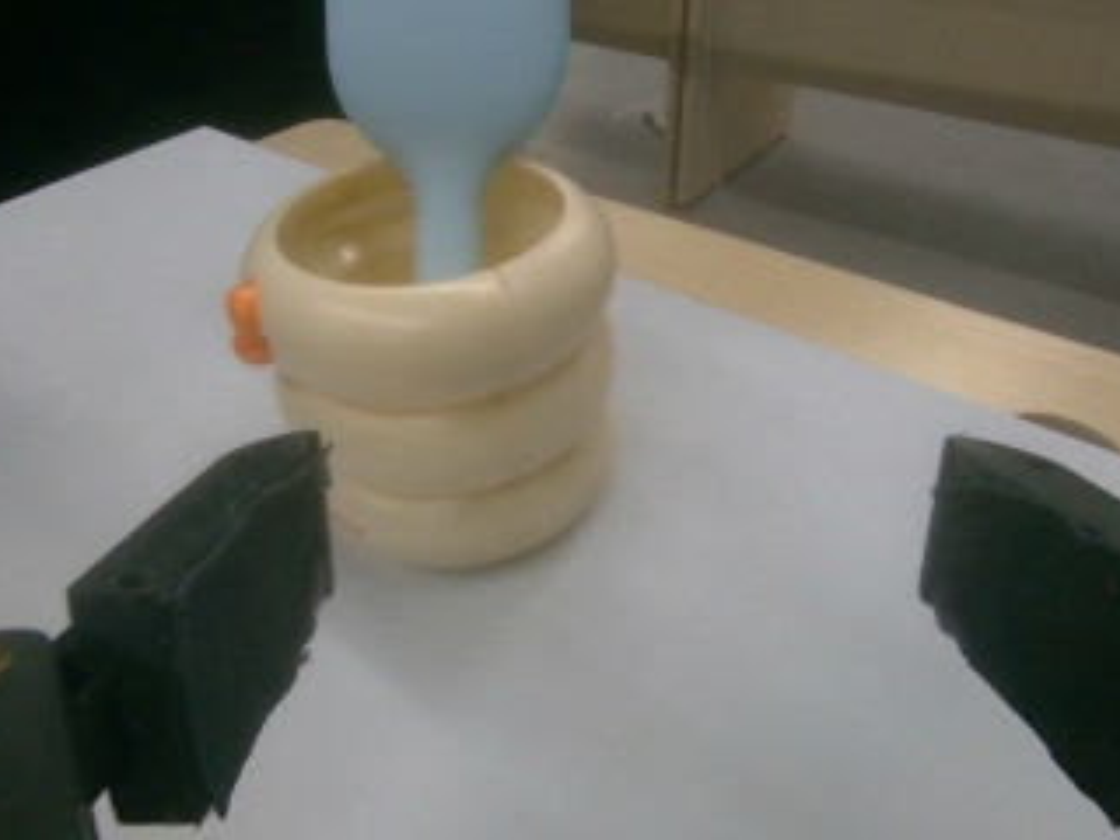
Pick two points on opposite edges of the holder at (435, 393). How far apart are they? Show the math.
True span ≈ 9.3 cm
Edge pixels: (269, 360), (612, 368)
Span in the image = √((612 − 269)² + (368 − 360)²) = 343 px
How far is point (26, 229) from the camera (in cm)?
42.7
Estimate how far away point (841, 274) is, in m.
0.40
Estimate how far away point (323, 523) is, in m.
0.09
